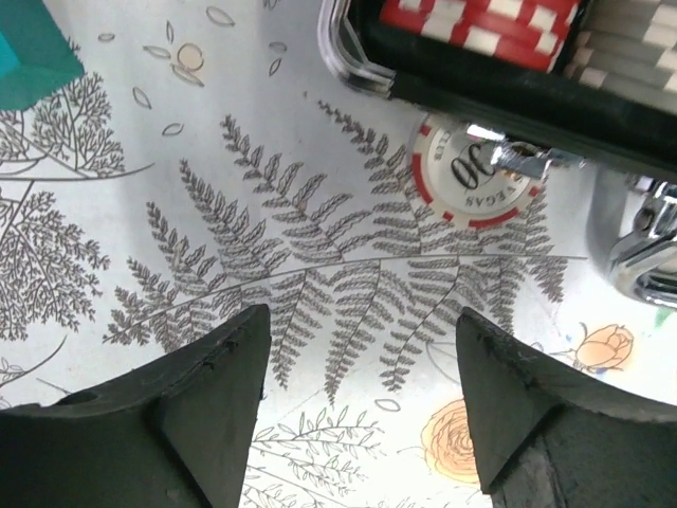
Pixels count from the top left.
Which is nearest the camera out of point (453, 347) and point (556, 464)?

Point (556, 464)

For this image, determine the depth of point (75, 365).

6.6 inches

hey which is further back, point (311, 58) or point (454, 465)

Point (454, 465)

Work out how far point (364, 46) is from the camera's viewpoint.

3.8 inches

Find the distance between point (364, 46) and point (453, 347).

4.0 inches

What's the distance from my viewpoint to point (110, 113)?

5.6 inches

